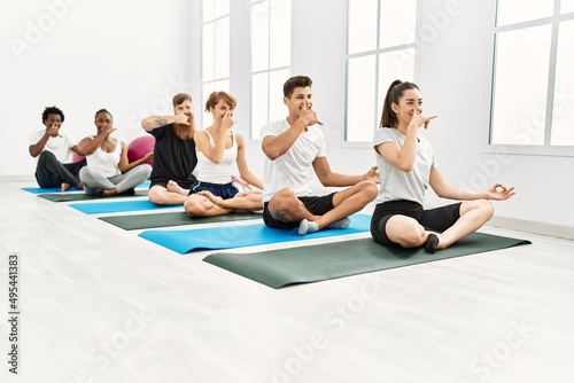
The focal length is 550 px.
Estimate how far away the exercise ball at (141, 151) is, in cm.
589.8
